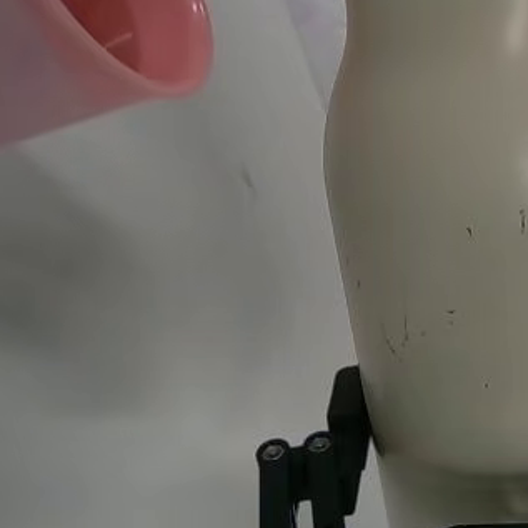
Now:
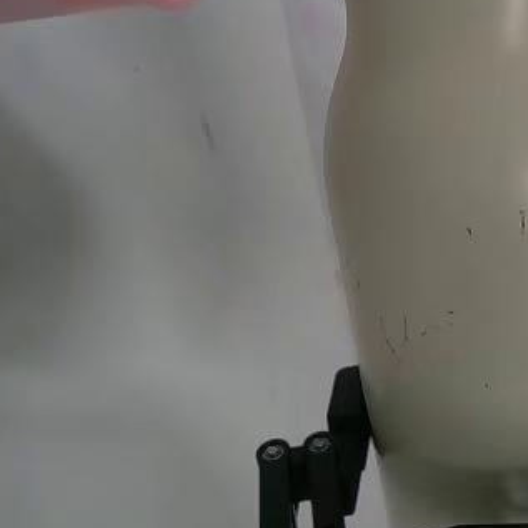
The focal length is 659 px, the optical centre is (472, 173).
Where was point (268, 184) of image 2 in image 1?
[313, 217]
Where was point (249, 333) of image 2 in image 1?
[313, 357]
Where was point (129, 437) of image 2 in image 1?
[215, 460]
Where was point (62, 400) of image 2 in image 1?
[154, 435]
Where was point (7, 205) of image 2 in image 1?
[84, 276]
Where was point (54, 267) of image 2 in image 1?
[130, 322]
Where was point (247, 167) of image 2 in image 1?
[290, 205]
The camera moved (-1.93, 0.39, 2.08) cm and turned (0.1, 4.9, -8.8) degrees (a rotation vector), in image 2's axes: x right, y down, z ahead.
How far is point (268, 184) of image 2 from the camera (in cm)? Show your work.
Same point in image 1: (313, 217)
Lens distortion: small
Without the rotation = (313, 217) rotated by (-0.1, -4.9, 8.8) degrees = (247, 189)
Disparity in x = 247 - 268 = -21 px
Pixels from centre = 247 - 472 = -225 px
Depth = (focal length * move right - pixels from centre * move ahead) / disparity = (659 * (-1.93) - (-225) * 2.08) / (-21) = (-1271.87 - (-468)) / (-21) = -803.87 / (-21) = 38.3 cm
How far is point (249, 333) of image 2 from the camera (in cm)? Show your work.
Same point in image 1: (313, 357)
Lens distortion: small
Without the rotation = (313, 357) rotated by (-0.1, -4.9, 8.8) degrees = (225, 332)
Disparity in x = 225 - 249 = -24 px
Pixels from centre = 225 - 472 = -247 px
Depth = (focal length * move right - pixels from centre * move ahead) / disparity = (659 * (-1.93) - (-247) * 2.08) / (-24) = (-1271.87 - (-513.76)) / (-24) = -758.11 / (-24) = 31.6 cm
